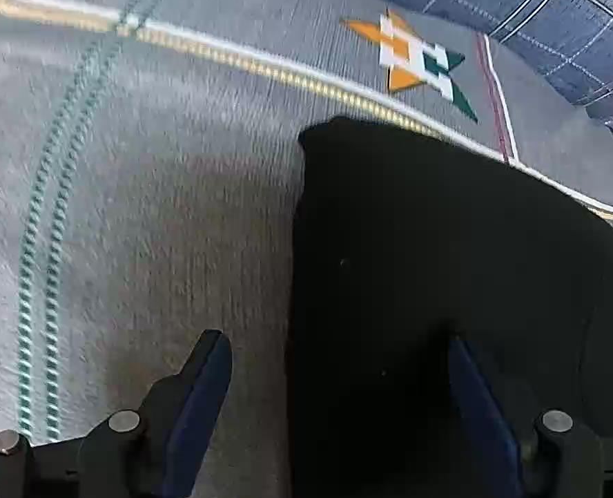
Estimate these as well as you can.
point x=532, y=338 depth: 5.6 inches
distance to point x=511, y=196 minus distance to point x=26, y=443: 3.2 inches
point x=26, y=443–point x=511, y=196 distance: 6.8 inches
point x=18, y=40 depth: 5.8 inches
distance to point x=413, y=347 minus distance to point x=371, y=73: -4.1 inches
